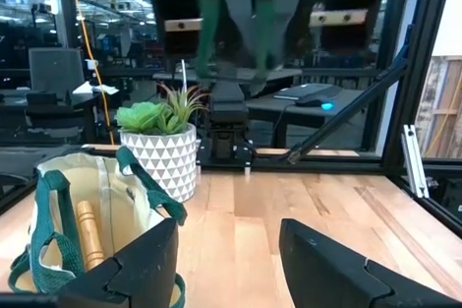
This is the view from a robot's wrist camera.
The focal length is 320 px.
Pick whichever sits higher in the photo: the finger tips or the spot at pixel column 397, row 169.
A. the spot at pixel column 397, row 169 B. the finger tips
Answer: A.
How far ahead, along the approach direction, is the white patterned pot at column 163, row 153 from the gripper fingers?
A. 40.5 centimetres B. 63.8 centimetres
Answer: A.
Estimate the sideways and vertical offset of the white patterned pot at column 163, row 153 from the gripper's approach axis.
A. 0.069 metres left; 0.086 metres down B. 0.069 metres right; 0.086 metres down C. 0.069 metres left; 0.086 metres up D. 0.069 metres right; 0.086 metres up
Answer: A.
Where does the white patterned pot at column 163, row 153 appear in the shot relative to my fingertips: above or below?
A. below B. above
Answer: B.
